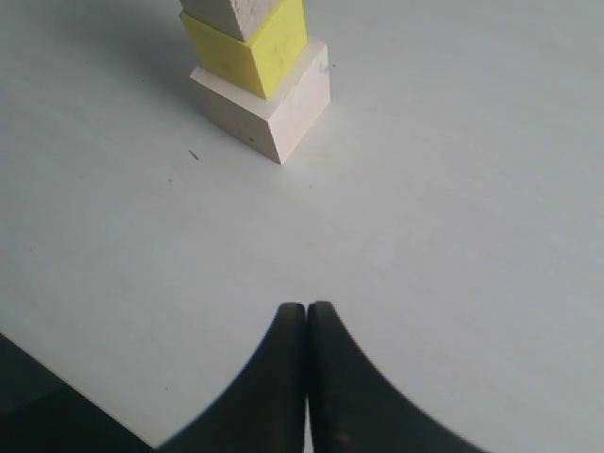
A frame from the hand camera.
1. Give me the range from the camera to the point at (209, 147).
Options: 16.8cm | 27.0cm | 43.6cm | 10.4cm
43.6cm
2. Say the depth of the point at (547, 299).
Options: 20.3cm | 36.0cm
36.0cm
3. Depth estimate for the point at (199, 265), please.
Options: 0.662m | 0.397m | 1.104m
0.397m
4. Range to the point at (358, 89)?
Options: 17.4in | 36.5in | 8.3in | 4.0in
17.4in
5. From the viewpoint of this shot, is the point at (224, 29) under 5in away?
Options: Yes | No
No
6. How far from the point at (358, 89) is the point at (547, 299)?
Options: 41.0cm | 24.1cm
24.1cm
